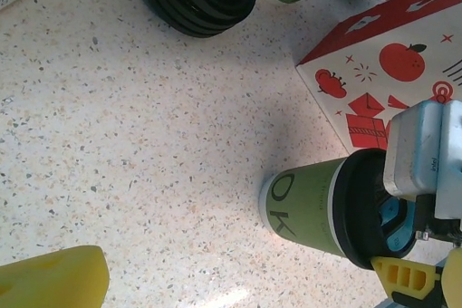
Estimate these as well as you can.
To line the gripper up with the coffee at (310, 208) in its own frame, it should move 2.7 centimetres to the right and 9.4 centimetres down.
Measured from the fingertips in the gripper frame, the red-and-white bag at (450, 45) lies 13.4 centimetres to the right, 1.2 centimetres up and 20.5 centimetres forward.
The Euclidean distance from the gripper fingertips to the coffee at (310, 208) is 17.1 centimetres.
